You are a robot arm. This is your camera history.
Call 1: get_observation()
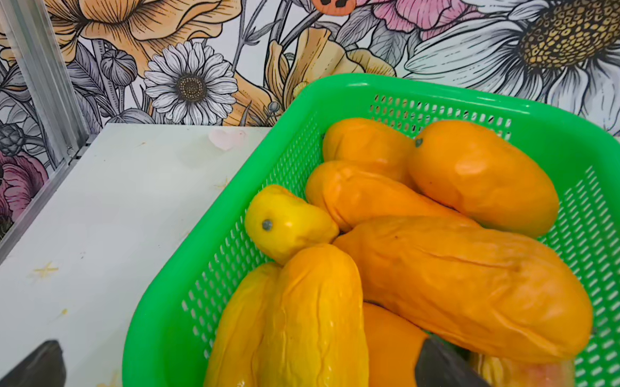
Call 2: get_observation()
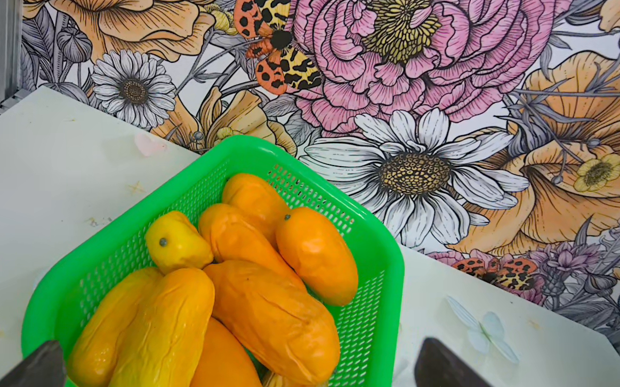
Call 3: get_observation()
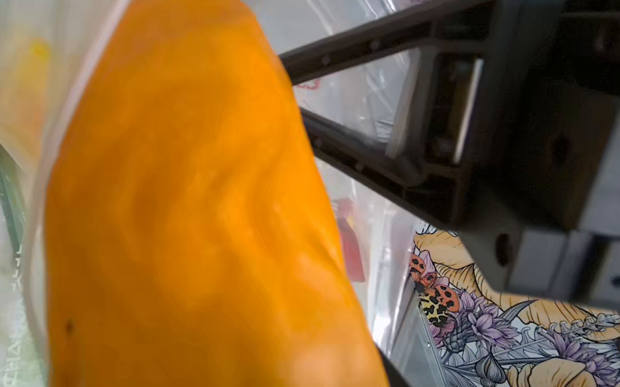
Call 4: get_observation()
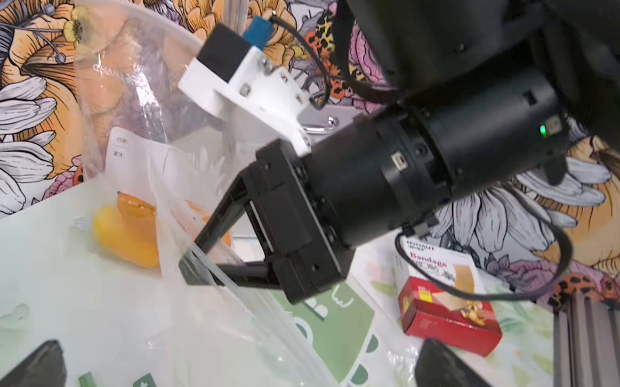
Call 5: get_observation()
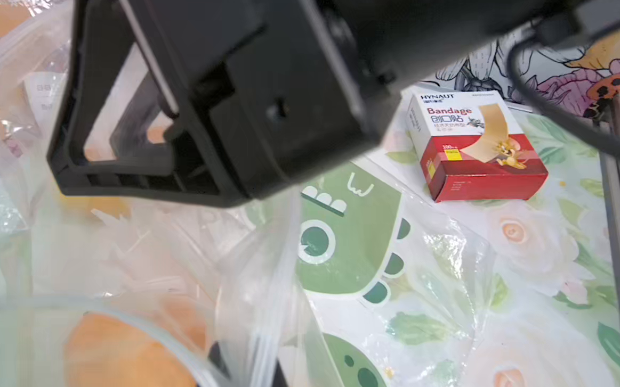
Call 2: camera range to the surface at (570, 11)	46.8 cm
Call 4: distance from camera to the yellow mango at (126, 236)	45.9 cm
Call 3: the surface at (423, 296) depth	80.0 cm
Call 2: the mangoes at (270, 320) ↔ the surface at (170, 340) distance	8.6 cm
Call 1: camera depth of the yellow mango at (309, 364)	18.6 cm
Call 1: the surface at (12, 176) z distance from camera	36.8 cm
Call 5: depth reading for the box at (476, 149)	44.8 cm
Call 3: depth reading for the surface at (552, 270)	9.9 cm
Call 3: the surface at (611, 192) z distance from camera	9.0 cm
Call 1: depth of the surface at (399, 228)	25.4 cm
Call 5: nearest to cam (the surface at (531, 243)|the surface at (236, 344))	The surface at (236, 344)
